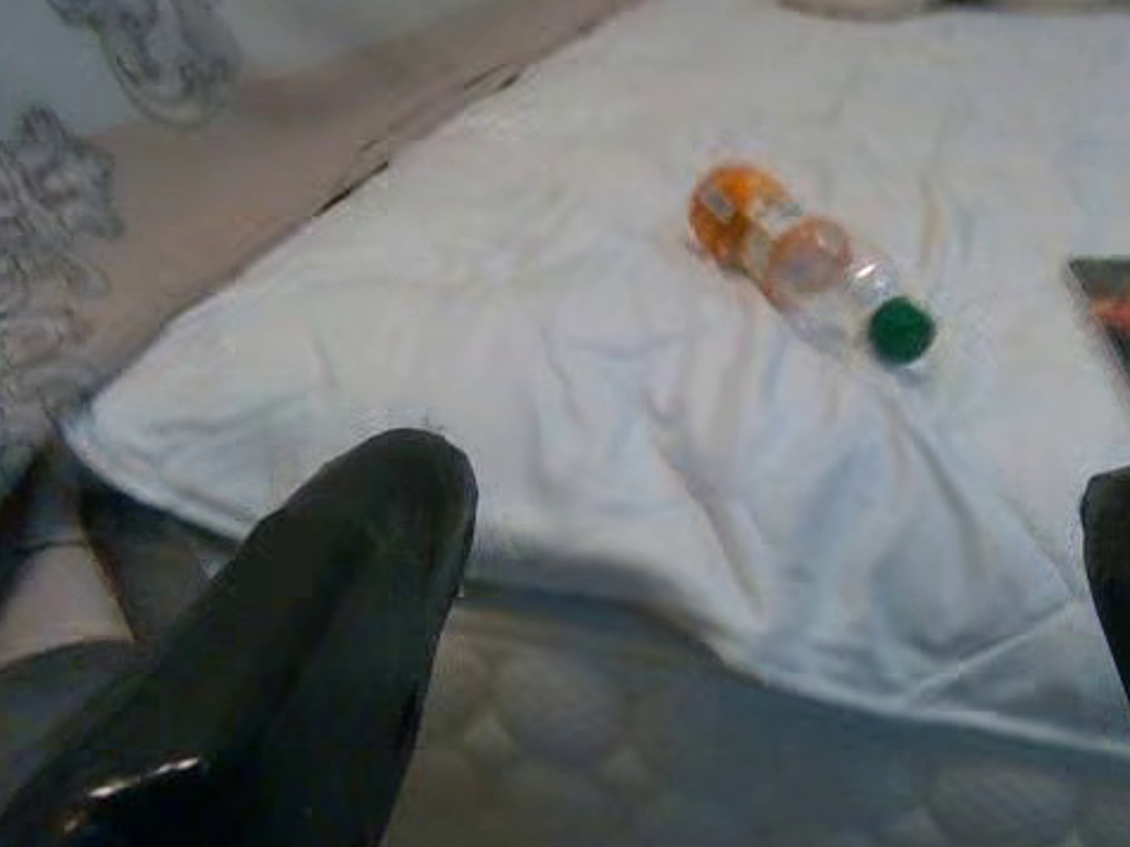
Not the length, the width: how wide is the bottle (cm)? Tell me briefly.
About 5.9 centimeters, judging by the image.
